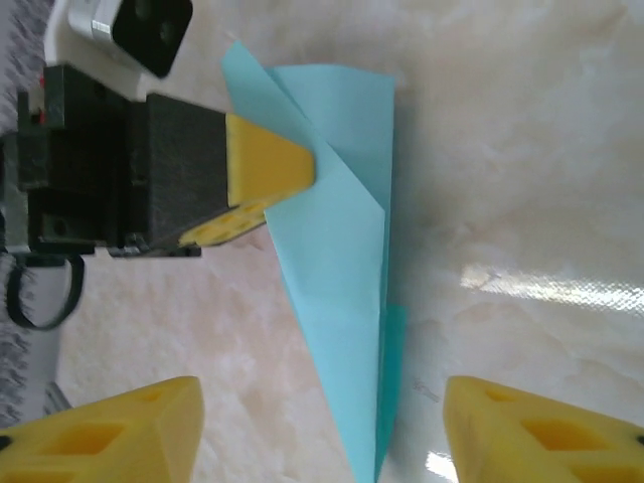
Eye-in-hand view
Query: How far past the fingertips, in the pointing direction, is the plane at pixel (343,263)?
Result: Approx. 6.9 cm
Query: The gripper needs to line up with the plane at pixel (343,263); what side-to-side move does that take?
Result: 0.8 cm right
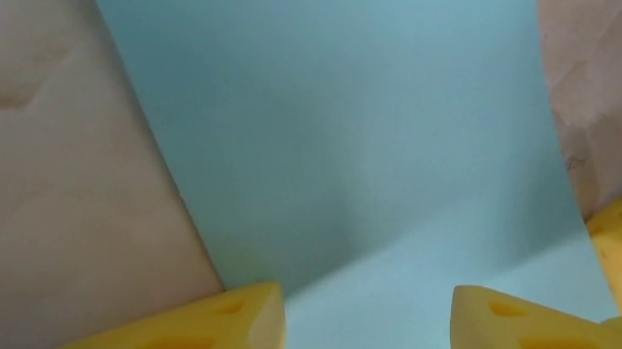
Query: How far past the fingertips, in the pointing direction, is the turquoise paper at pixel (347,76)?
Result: Approx. 2.0 cm
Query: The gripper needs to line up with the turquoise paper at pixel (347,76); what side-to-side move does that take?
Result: 0.4 cm left
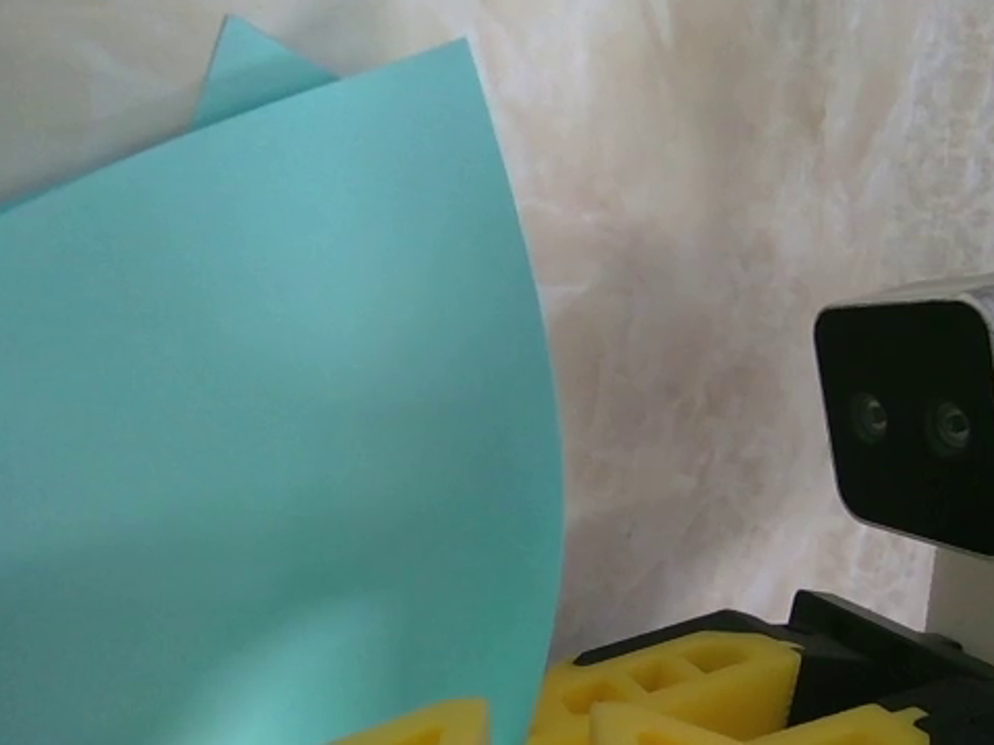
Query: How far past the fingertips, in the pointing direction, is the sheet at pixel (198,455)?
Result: Approx. 1.4 cm
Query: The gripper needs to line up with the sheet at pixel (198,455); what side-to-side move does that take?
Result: 4.0 cm left
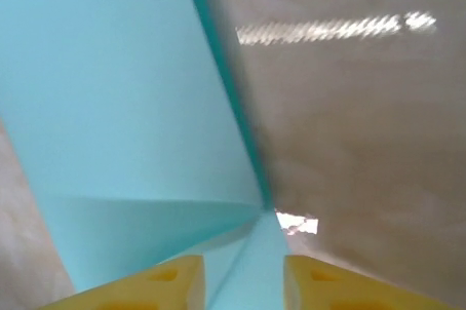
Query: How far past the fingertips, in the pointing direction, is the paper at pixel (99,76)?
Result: Approx. 4.2 cm
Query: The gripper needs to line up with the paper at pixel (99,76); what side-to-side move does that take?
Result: 4.2 cm left
